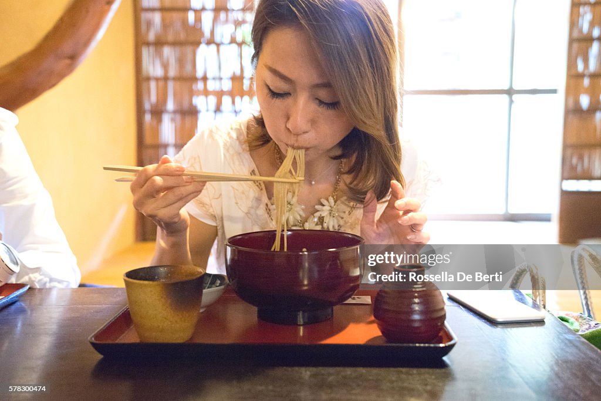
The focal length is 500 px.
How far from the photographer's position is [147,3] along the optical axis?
4633 millimetres

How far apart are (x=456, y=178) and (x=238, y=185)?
4.36 metres

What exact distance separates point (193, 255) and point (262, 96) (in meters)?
0.56

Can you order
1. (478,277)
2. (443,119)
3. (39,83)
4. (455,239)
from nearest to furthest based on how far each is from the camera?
1. (478,277)
2. (39,83)
3. (455,239)
4. (443,119)

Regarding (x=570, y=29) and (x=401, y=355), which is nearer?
(x=401, y=355)

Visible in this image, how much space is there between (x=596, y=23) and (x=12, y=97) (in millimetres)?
4571

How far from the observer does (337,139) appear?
119 centimetres

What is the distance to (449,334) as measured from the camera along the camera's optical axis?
0.76m

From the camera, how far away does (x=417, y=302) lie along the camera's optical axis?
72 centimetres

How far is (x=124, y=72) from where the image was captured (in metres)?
4.45

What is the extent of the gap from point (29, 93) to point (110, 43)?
64.6 inches

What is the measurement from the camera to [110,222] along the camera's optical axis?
4191 mm

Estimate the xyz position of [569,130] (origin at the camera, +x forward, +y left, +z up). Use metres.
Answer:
(4.50, -2.39, 0.62)

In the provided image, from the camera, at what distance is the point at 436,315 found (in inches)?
28.6

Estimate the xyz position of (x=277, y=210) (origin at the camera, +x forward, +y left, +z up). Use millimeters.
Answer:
(1063, 48, -21)

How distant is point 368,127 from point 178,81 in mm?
3916

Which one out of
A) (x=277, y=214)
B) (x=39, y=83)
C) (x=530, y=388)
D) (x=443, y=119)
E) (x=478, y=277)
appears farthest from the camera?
(x=443, y=119)

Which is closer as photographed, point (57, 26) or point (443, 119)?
point (57, 26)

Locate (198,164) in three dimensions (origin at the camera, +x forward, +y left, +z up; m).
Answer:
(1.49, 0.30, 0.11)

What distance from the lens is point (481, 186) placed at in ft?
17.8

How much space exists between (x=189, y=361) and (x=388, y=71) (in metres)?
0.78

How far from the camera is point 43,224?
150 cm

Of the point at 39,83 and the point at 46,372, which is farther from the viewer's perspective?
the point at 39,83
